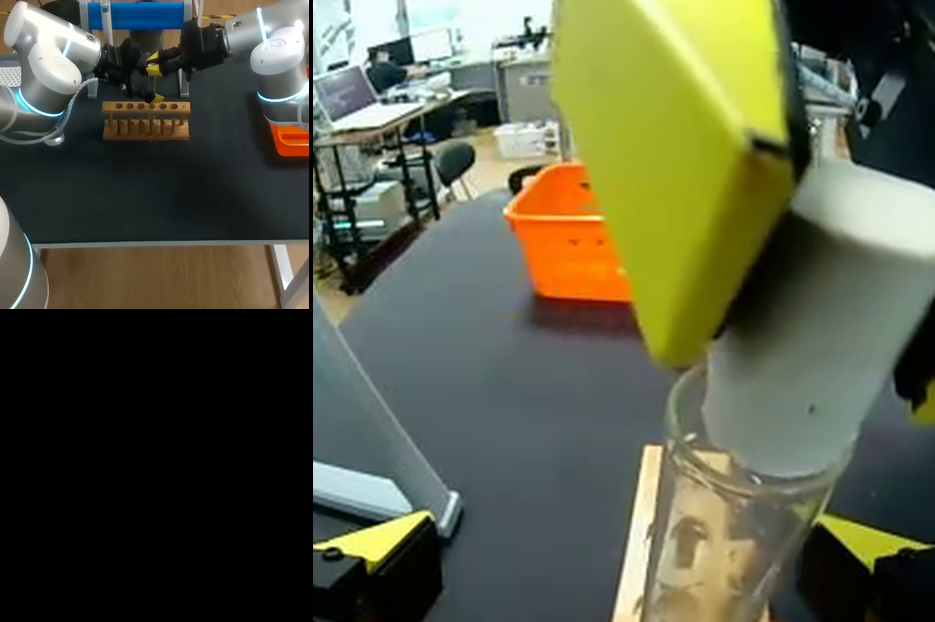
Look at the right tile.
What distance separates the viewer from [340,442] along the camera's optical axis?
0.311 meters

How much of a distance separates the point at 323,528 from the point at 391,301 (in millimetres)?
268

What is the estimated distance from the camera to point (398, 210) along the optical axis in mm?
2394

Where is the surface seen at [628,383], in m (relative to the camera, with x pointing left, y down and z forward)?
(-0.004, 0.053, 0.361)

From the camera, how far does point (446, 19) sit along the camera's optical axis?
15.104ft

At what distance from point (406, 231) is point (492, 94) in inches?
112.00

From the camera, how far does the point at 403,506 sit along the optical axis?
25.5 centimetres

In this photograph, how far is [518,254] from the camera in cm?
54.1

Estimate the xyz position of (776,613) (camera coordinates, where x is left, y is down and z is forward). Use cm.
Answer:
(-7.8, 15.2, 21.0)

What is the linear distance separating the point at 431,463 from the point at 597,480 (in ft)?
0.365

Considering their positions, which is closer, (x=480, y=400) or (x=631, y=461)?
(x=631, y=461)

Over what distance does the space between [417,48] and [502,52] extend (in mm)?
1592

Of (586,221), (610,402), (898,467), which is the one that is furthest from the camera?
(586,221)

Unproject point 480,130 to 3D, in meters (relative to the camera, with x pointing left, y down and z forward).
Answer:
(1.425, -1.831, 4.639)

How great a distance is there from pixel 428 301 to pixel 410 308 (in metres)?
0.021

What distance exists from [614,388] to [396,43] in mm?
5868

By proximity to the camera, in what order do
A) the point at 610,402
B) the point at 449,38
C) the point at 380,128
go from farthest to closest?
the point at 449,38
the point at 380,128
the point at 610,402

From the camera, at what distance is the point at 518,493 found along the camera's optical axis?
28.1 centimetres

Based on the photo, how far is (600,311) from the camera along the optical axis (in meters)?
0.440

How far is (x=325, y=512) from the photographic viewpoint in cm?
26.1

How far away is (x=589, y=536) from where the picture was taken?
10.07 inches

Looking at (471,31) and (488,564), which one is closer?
(488,564)

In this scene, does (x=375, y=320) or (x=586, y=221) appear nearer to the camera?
(x=586, y=221)
